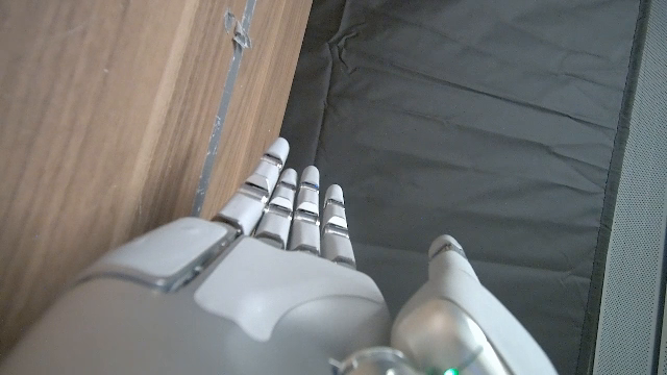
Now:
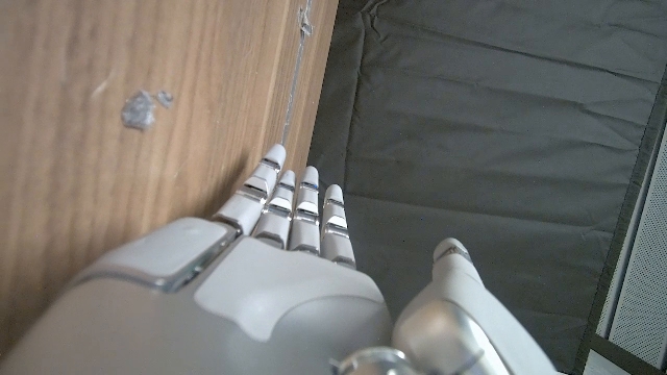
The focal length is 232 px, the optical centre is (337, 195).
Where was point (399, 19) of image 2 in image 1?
[368, 53]
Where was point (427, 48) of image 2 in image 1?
[396, 83]
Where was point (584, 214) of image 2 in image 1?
[560, 257]
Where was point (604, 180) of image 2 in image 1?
[576, 223]
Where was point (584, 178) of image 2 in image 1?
[557, 220]
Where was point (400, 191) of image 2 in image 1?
[370, 231]
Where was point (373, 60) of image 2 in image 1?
[341, 92]
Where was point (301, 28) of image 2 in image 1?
[233, 37]
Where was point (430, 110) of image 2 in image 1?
[401, 146]
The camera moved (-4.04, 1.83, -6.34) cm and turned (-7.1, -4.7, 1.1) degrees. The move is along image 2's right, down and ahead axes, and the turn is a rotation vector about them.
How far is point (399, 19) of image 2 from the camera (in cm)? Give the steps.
Match in image 1: (368, 53)
Lens distortion: small, but non-square pixels can throw off triangulation
Depth ≈ 54.1 cm
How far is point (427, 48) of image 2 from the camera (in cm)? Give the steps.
Match in image 1: (396, 83)
Lens distortion: small, but non-square pixels can throw off triangulation
Depth ≈ 54.9 cm
